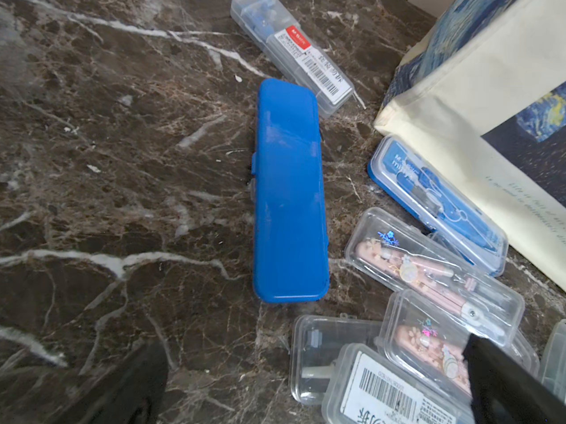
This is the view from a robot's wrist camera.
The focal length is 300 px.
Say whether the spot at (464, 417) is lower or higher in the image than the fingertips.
The spot at (464, 417) is lower in the image.
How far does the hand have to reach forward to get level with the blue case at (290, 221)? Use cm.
Roughly 11.0 cm ahead of the tips.
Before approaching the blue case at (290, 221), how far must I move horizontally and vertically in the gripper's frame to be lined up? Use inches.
It's 0.7 in to the left and 1.0 in down.
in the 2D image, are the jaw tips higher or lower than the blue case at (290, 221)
The jaw tips are lower in the 2D image.
